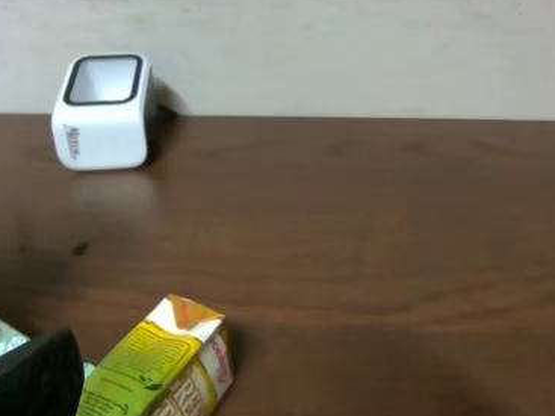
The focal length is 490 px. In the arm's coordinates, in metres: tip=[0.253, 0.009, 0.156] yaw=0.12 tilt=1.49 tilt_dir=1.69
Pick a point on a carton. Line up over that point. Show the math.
Carton: at (156, 386)
Spot straight below the gripper: below the picture
Gap right in the picture ~ -0.072 m
Gap up in the picture ~ 0.077 m
Picture right, in the arm's axes = (cos(yaw), sin(yaw)) = (cos(0.12), sin(0.12)) = (0.993, 0.120)
Picture up, in the arm's axes = (-sin(yaw), cos(yaw)) = (-0.120, 0.993)
Move = gap right * picture right + gap up * picture up = -0.072 * (0.993, 0.120) + 0.077 * (-0.120, 0.993) = (-0.081, 0.068) m
New position = tip + move = (0.253, 0.009) + (-0.081, 0.068) = (0.172, 0.077) m
Distance to move = sqrt((-0.081)**2 + 0.068**2) = 0.106 m
Already lined up (within 0.02 m)? 0.106 >= 0.02, so no
